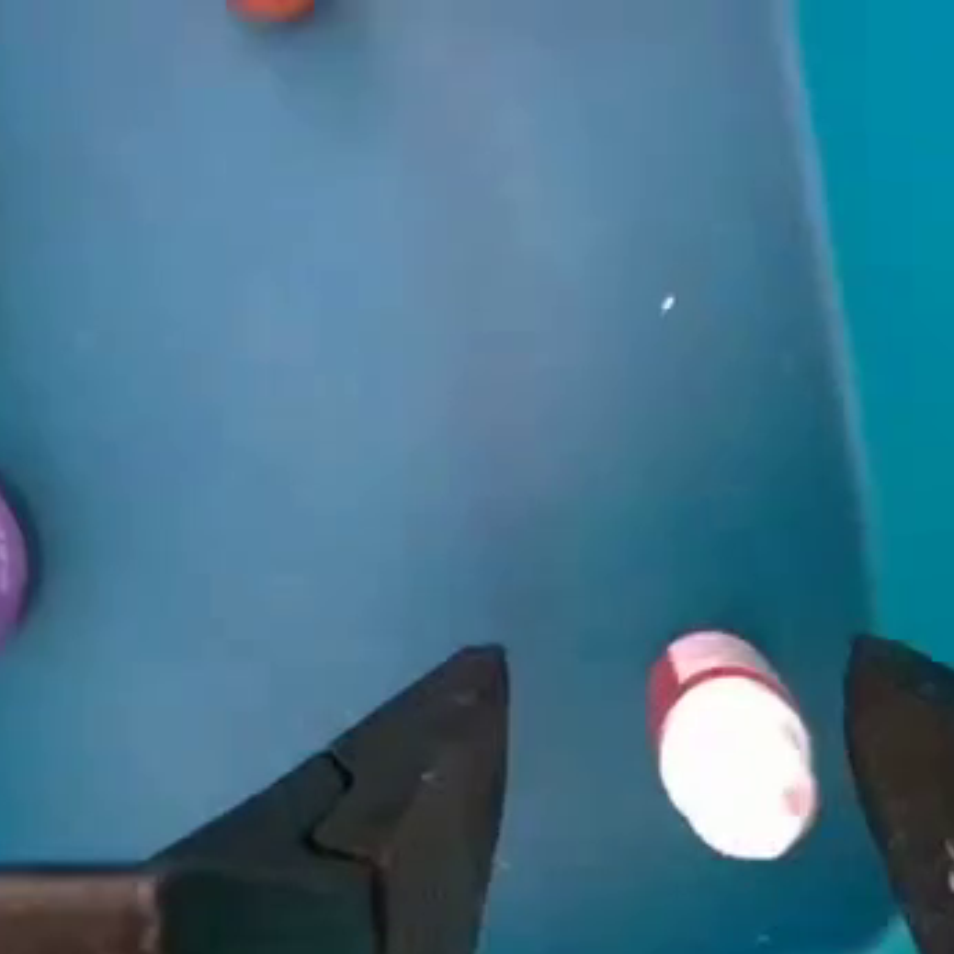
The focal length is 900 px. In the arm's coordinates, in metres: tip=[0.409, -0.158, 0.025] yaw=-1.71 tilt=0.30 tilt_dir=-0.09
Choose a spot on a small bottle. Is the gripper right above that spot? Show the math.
Small bottle: at (729, 729)
Going straight down, the gripper lands at: (656, 619)
Error right in the image: about 0.007 m
Error up in the image: about -0.005 m
Image right, in the arm's axes = (cos(yaw), sin(yaw)) = (cos(-1.71), sin(-1.71)) = (-0.139, -0.990)
Image up, in the arm's axes = (-sin(yaw), cos(yaw)) = (0.990, -0.139)
Move = error right * image right + error up * image up = 0.007 * (-0.139, -0.990) + (-0.005) * (0.990, -0.139) = (-0.006, -0.006) m
Goal = tip + move = (0.409, -0.158) + (-0.006, -0.006) = (0.403, -0.164) m
Distance to move = sqrt((-0.006)^2 + (-0.006)^2) = 0.008 m
Lined up (within 0.02 m)? 0.008 < 0.02, so yes
